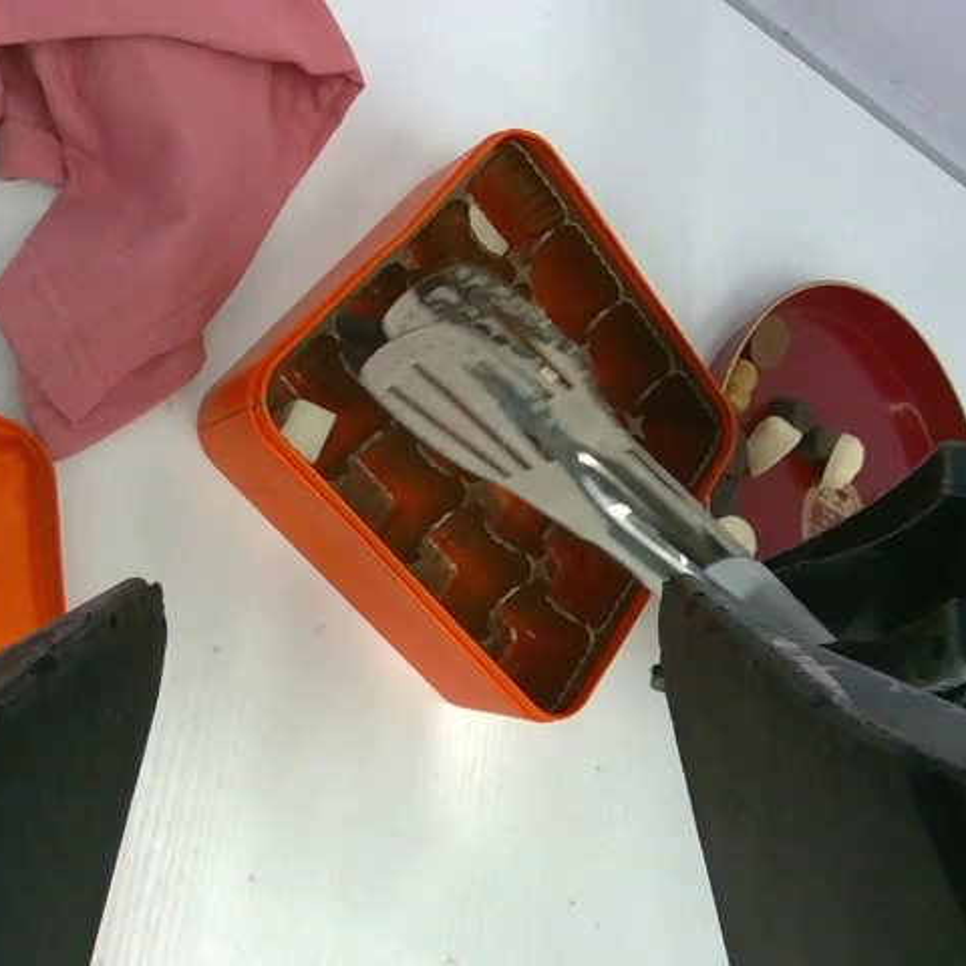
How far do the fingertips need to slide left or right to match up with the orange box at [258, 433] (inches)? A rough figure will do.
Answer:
2 inches to the left.
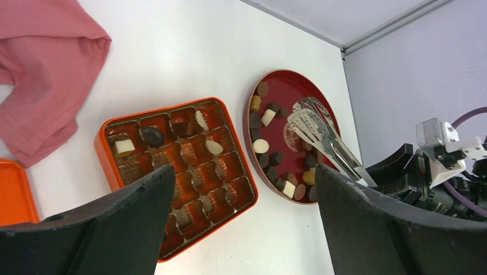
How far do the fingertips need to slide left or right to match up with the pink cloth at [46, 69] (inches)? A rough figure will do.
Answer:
8 inches to the left.
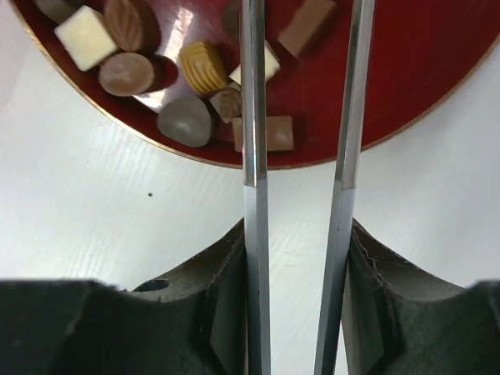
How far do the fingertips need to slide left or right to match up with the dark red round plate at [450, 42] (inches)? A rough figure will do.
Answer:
3 inches to the right.
